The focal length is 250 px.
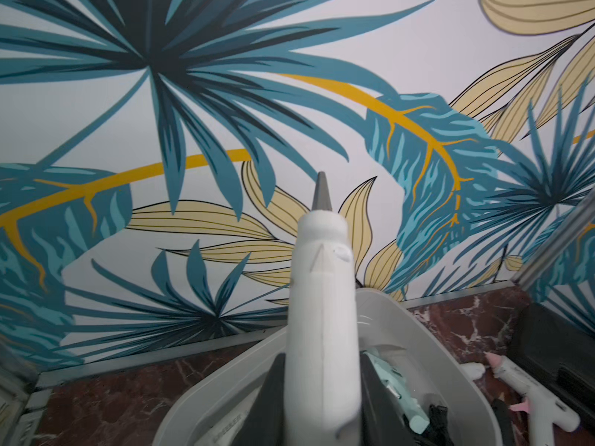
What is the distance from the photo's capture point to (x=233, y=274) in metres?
0.446

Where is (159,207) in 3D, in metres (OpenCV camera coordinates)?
(-0.176, -0.018, 0.342)

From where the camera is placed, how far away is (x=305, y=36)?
0.263 metres

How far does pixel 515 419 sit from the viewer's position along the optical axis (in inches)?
17.70

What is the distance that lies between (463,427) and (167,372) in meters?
0.534

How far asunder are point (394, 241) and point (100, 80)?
0.481 meters

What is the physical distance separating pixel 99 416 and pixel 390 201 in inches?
22.67

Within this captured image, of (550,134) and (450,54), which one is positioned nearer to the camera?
(450,54)

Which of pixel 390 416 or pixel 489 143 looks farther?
pixel 489 143

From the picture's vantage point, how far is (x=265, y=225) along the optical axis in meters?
0.398

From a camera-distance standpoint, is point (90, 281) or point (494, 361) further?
point (494, 361)

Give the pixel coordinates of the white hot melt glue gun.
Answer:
(322,309)

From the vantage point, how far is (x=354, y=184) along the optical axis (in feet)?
1.283

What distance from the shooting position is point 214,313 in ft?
1.629

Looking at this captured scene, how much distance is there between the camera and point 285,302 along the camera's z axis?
530 millimetres

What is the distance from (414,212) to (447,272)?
0.270 meters

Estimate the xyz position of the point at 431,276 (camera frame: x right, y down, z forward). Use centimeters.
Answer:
(35.0, 13.0, 61.7)

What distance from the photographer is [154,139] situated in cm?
29.2
